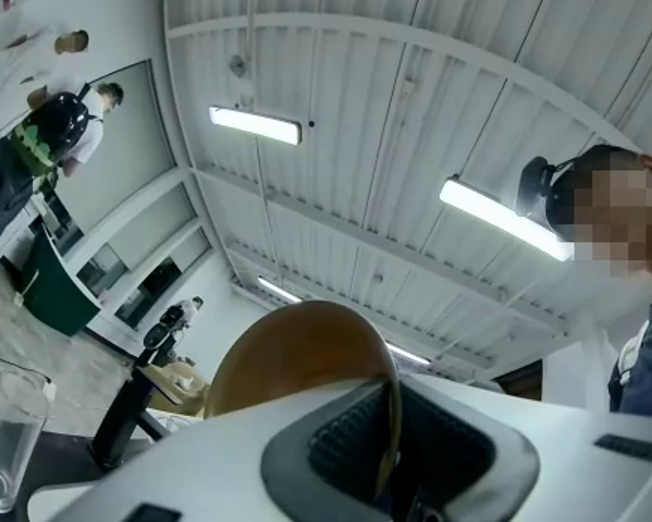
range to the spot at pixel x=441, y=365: 3.9 m
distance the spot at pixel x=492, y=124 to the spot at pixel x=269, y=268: 4.1 m
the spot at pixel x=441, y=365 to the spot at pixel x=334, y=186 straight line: 4.0 m
